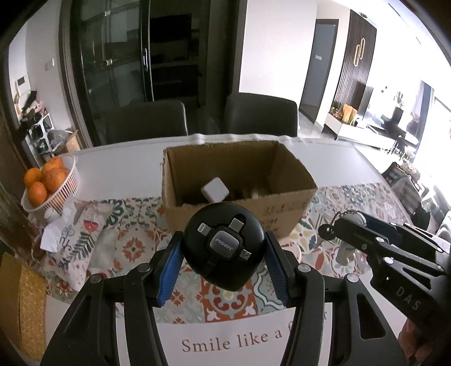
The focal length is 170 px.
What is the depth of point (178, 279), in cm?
28.4
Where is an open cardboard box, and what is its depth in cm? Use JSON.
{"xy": [282, 214], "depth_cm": 26.5}
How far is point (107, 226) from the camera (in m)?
0.342
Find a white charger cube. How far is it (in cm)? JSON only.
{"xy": [215, 190], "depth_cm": 35.0}
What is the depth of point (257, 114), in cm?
76.8
